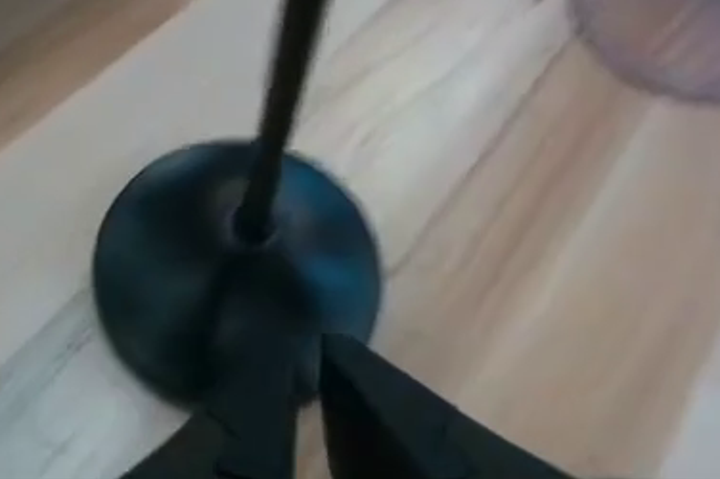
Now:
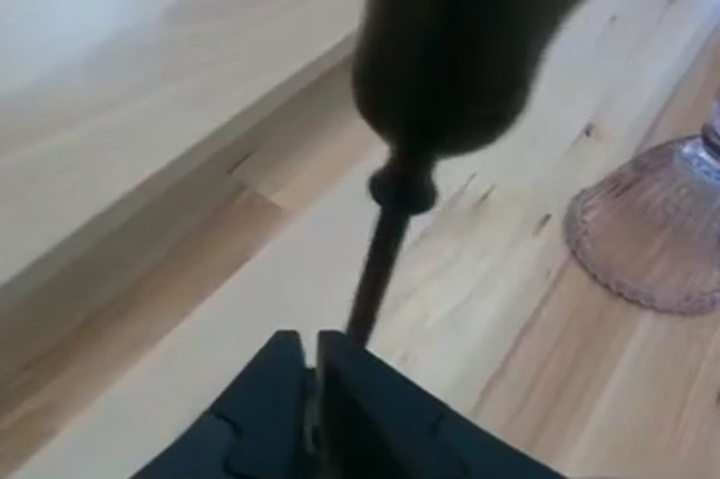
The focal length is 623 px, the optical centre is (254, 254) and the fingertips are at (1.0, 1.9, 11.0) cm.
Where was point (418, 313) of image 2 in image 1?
[388, 85]
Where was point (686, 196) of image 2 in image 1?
out of view
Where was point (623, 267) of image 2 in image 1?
[636, 45]
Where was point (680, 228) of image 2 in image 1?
out of view
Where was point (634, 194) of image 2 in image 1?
out of view
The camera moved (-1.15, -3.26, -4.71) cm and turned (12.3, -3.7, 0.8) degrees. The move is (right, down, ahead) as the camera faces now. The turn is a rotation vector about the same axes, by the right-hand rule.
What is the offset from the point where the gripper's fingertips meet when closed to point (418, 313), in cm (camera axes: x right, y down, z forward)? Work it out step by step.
Same point in image 1: (388, 85)
Lens distortion: small
With the camera's turn undone = (388, 85) rotated by (-12.3, 3.7, -0.8) degrees = (424, 219)
Parallax in y = 219 - 313 = -94 px
Pixels from centre = 219 - 254 = -35 px
Depth = (focal length * move down - pixels from centre * move ahead) / parallax = (623 * (-3.26) - (-35) * (-4.71)) / (-94) = (-2030.98 - 164.85) / (-94) = -2195.83 / (-94) = 23.4 cm
Right of the camera = (x - centre x) * depth / focal length = (418 - 254) * 23.4 / 623 = 6.2 cm
Down from the camera = (y - centre y) * depth / focal length = (313 - 254) * 23.4 / 623 = 2.2 cm
From the fingertips = (right, down, depth) - fingertips = (6.2, 2.2, 23.4) - (1.0, 1.9, 11.0) = (5.2, 0.3, 12.4) cm
Between the fingers? no
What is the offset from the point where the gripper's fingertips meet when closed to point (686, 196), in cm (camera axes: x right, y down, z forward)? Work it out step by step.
Same point in image 1: out of view, so can't triangulate
Depth by eye: about 22.9 cm
Right of the camera: about 16.1 cm
Down from the camera: about -2.2 cm
From the fingertips = (right, down, depth) - fingertips = (16.1, -2.2, 22.9) - (1.0, 1.9, 11.0) = (15.1, -4.1, 11.9) cm
Between the fingers? no
